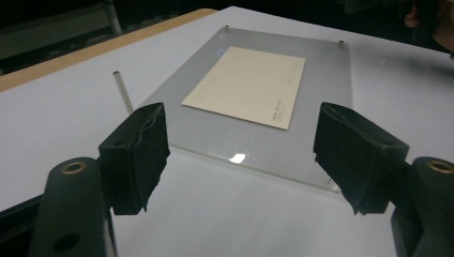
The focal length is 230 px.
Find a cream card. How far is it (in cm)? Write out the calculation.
Position in the image: (247, 85)
Opposite edges: (208, 73), (295, 94)
Apparent size = √((295 − 208)² + (94 − 73)²) = 89 px
Real size ≈ 13.2 cm
Depth = focal length × real size / apparent size = 230 × 13.2 / 89 = 34.1 cm
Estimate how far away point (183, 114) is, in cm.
27.9
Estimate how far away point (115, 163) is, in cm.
7.3
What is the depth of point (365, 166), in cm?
7.7
